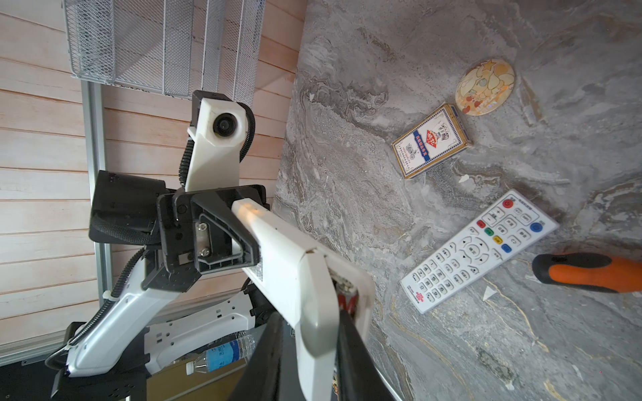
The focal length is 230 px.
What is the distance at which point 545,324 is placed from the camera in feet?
0.752

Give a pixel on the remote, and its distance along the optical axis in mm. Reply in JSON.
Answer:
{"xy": [476, 251], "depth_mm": 259}

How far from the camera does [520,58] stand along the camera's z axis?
243 millimetres

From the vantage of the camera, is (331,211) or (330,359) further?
(331,211)

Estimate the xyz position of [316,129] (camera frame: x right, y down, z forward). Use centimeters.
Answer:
(2.4, -15.2, 53.7)

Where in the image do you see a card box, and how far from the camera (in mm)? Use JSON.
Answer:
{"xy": [430, 142], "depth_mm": 302}

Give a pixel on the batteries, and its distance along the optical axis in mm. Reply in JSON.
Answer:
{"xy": [347, 300], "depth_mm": 97}

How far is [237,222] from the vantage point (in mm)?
162

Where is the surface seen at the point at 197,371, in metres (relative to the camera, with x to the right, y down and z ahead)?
(-0.365, 0.549, 0.752)

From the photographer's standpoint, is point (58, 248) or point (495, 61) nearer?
point (495, 61)

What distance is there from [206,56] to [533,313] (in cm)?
67.0

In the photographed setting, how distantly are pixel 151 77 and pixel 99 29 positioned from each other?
3.78 inches

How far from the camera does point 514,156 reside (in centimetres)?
24.7

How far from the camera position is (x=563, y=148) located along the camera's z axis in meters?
0.218

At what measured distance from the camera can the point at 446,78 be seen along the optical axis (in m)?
0.303

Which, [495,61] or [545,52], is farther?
[495,61]

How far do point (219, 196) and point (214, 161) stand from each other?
0.036m

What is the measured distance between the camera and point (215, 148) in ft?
0.645

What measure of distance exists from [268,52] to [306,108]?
199 mm

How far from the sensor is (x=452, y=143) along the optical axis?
28.1 cm

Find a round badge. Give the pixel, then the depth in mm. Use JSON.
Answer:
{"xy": [484, 85], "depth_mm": 263}
